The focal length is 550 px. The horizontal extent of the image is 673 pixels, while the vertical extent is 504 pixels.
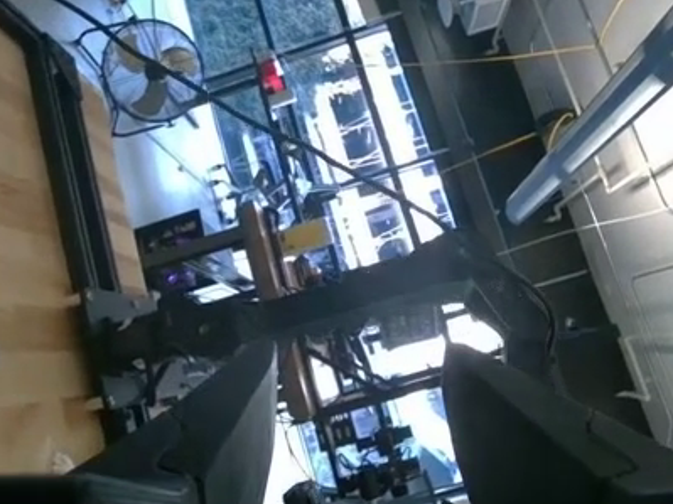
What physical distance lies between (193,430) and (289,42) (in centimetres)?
504.6

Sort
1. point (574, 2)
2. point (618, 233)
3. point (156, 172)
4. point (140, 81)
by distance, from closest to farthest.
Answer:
1. point (140, 81)
2. point (156, 172)
3. point (574, 2)
4. point (618, 233)

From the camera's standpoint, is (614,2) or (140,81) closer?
(140,81)

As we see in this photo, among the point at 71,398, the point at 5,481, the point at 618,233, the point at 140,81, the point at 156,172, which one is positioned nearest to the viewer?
the point at 5,481

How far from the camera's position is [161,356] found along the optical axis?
55.2 centimetres

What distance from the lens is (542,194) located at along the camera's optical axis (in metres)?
3.62

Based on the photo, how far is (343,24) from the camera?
4.81 m

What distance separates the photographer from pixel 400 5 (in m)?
4.89

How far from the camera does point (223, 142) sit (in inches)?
178.55

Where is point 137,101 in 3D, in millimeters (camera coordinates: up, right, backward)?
(849, -1130, -3080)

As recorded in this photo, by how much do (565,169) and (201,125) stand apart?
280.3cm

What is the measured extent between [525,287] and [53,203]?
0.49 meters

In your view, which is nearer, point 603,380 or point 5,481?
point 5,481

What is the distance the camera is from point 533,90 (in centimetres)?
481.3

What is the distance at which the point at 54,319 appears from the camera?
514mm

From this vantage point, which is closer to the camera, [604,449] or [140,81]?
[604,449]

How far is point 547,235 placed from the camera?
4797 millimetres

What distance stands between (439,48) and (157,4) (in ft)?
7.81

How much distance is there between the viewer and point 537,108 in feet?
15.76

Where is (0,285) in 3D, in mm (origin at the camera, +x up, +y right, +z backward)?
(-29, -285, -451)

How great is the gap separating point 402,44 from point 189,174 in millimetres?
2193

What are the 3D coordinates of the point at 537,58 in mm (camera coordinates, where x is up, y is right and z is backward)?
(1600, 1653, -4607)

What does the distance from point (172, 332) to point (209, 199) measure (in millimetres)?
3849
